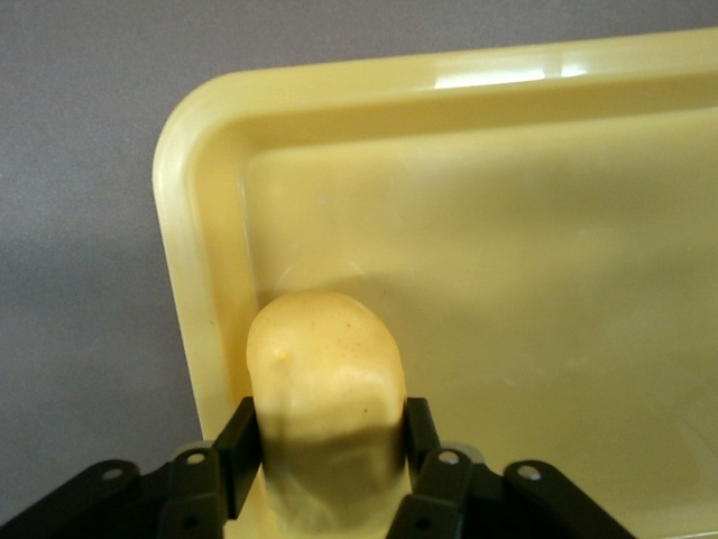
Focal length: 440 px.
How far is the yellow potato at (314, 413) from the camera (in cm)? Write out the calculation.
Actual span: about 4.7 cm
Opposite edges: (257, 421), (404, 403)
Span in the image = sqrt((404 - 257)^2 + (421 - 403)^2) = 148 px
Depth = focal length * actual span / span in the image = 440 * 4.7 / 148 = 14.0 cm
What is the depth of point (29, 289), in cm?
18.8
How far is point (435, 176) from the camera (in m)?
0.187
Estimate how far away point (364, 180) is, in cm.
18.6
